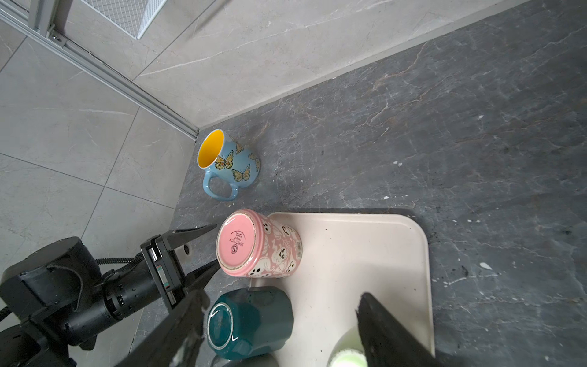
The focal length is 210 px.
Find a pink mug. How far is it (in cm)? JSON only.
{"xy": [257, 245], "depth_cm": 26.3}
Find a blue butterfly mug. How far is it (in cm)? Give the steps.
Location: (227, 161)
Opposite edges: (198, 150), (248, 185)
Apparent size = sqrt((248 - 198)^2 + (185 - 150)^2) = 61 px
True size ≈ 13.0 cm
Depth = focal length * true size / apparent size = 210 * 13.0 / 61 = 44.8 cm
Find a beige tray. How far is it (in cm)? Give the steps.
Location: (365, 253)
Opposite edges: (284, 290), (430, 281)
Apparent size = sqrt((430 - 284)^2 + (290 - 281)^2) = 146 px
True size ≈ 20.6 cm
Depth = focal length * true size / apparent size = 210 * 20.6 / 146 = 29.6 cm
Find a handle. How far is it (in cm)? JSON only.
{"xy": [208, 176], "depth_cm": 42.1}
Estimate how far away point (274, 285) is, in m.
0.359
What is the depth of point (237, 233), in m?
0.293
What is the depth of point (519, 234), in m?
0.217
